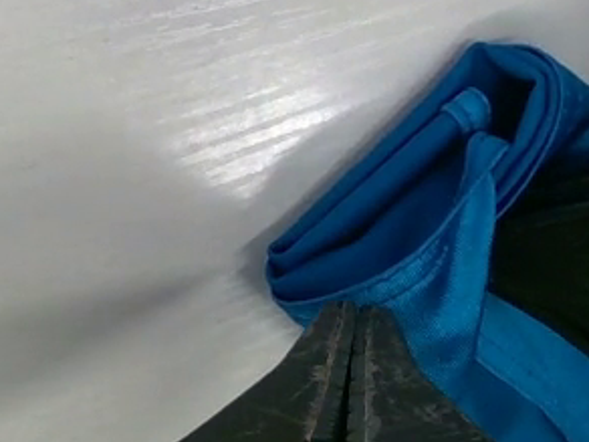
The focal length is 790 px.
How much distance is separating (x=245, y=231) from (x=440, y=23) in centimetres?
6.3

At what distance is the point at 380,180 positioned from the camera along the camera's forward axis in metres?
0.169

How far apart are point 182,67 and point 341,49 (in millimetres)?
34

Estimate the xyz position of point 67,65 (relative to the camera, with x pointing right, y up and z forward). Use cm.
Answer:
(-4.0, 2.7, 14.5)

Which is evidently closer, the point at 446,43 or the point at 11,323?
the point at 11,323

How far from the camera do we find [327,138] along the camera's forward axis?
0.171 meters

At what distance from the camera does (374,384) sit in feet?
0.322

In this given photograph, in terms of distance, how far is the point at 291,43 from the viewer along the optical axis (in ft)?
0.528

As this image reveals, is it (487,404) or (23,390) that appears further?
(487,404)

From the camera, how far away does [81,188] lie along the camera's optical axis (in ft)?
0.500

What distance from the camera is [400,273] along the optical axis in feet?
0.516

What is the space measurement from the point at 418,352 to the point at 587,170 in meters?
0.059

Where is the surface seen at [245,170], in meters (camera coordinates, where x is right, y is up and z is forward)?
(-0.010, 0.010, 0.165)

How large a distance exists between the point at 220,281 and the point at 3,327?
0.140 ft

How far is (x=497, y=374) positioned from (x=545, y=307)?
2.2cm

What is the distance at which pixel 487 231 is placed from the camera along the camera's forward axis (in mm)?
163

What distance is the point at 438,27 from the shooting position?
174 mm

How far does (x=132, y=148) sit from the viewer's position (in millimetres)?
154

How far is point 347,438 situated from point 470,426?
13mm

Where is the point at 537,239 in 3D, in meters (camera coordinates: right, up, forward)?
(0.053, -0.004, 0.166)
